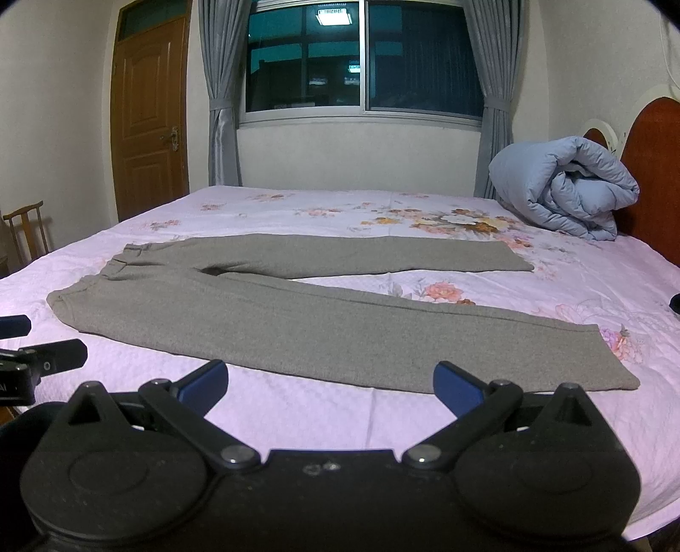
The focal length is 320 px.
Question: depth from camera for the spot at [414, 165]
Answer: 1.81 meters

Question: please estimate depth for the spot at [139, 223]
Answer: 0.91 meters

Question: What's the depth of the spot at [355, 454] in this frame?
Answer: 0.06 meters

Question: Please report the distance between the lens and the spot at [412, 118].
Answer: 1.73 meters

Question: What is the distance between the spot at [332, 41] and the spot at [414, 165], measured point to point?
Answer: 1.02 meters

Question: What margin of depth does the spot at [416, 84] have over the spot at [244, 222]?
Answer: 0.78 meters

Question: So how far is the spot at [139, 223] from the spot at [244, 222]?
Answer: 0.40 meters

